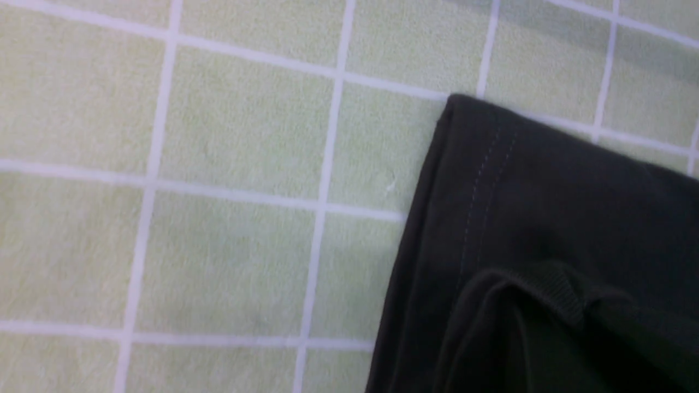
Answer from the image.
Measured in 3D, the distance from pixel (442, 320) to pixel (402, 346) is 14 mm.
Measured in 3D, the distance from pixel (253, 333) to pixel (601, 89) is 139 mm.
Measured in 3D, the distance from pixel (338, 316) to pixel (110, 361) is 61 mm.
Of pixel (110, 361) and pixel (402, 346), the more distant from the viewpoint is pixel (402, 346).
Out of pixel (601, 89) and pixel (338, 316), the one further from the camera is pixel (601, 89).
